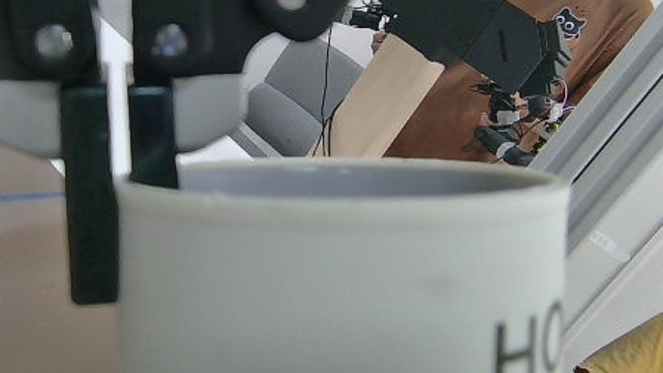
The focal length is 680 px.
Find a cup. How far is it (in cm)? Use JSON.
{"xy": [342, 324], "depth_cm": 10.0}
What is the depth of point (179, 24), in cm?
10.7
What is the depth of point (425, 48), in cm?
119.1
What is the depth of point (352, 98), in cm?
126.5
